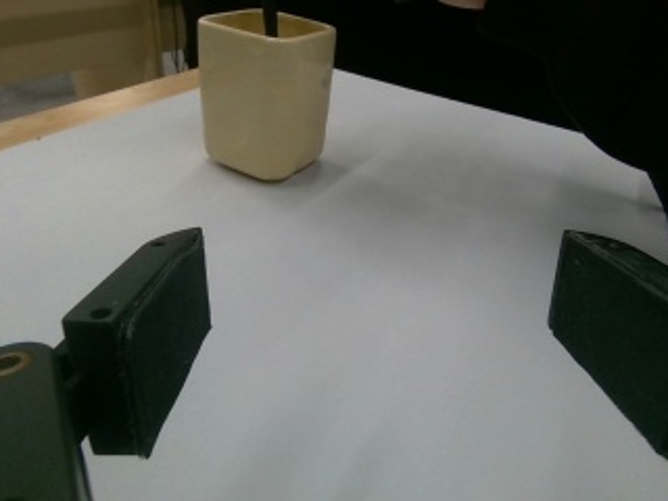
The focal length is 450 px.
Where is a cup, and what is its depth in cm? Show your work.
Pixel: (264, 76)
Endpoints: (267, 38), (267, 180)
Size in pixels = 180 - 38 = 142 px
True size ~ 10.3 cm
Distance from the camera = focal length * true size / size in pixels = 450 * 10.3 / 142 = 32.6 cm
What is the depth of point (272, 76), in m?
0.31
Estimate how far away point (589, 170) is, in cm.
44.7
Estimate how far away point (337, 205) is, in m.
0.35
